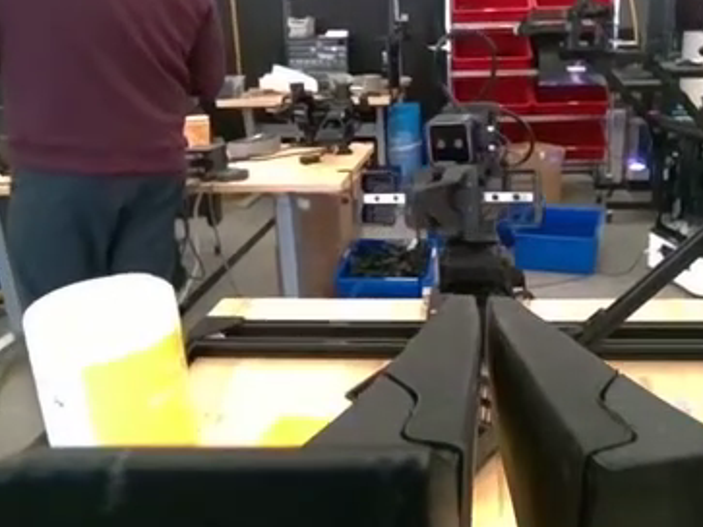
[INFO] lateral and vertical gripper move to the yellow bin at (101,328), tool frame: 24.4 centimeters to the left and 16.8 centimeters down
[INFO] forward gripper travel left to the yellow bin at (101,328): 29.5 centimeters
